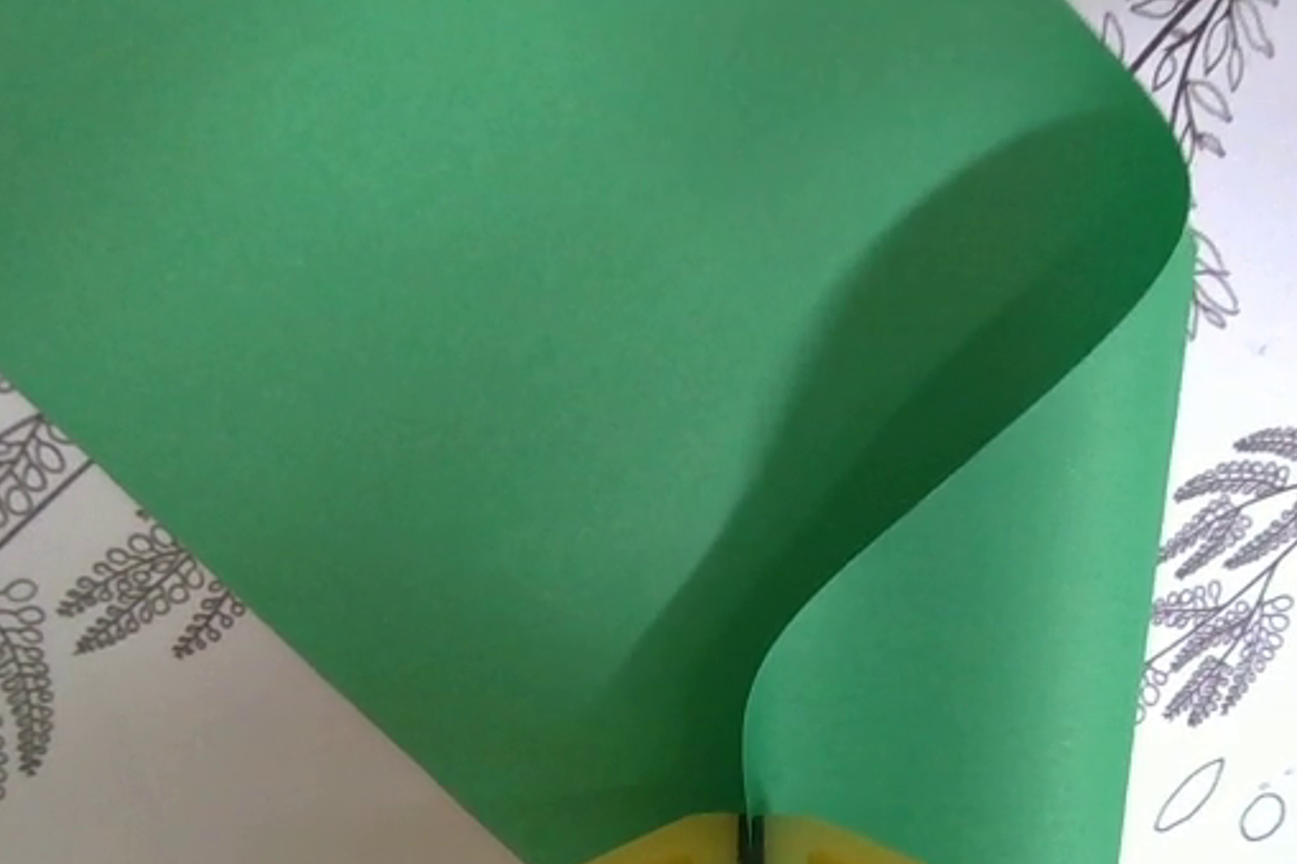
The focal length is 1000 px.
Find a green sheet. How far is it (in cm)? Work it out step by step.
Position in the image: (528, 268)
Endpoints: (44, 407), (1170, 407)
Span in pixels = 1170 - 44 = 1126 px
Actual span ≈ 10.6 cm
Depth = focal length · actual span / span in pixels = 1000 · 10.6 / 1126 = 9.4 cm
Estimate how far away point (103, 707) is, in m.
0.088
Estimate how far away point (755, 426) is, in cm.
9.7
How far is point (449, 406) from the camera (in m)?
0.091
